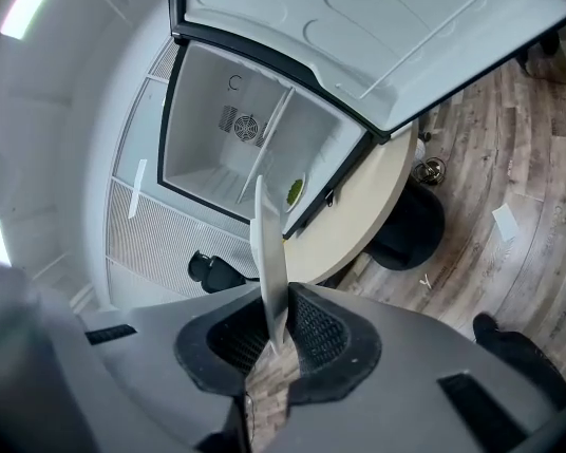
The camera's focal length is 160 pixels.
<question>depth from camera for point (x=245, y=213)</question>
<answer>approximately 18.9 inches</answer>
<question>How do point (x=314, y=72) and the fridge near (x=242, y=146) compare, which is closer to the camera?</question>
<answer>point (x=314, y=72)</answer>
<question>I'm trying to tell which is farther from the camera, the plate near (x=267, y=247) or point (x=240, y=144).</question>
<answer>point (x=240, y=144)</answer>
<question>Need depth of point (x=325, y=229) from the camera.</question>
<answer>approximately 15.8 inches</answer>
<question>How much distance separates the camera from point (x=180, y=197)?</question>
<answer>approximately 54.4 inches</answer>
<question>Nearer to camera: point (x=177, y=236), or point (x=280, y=176)?</question>
<answer>point (x=280, y=176)</answer>
<question>distance point (x=180, y=197) and the fridge near (x=242, y=146)</question>
<answer>approximately 48.0 inches</answer>
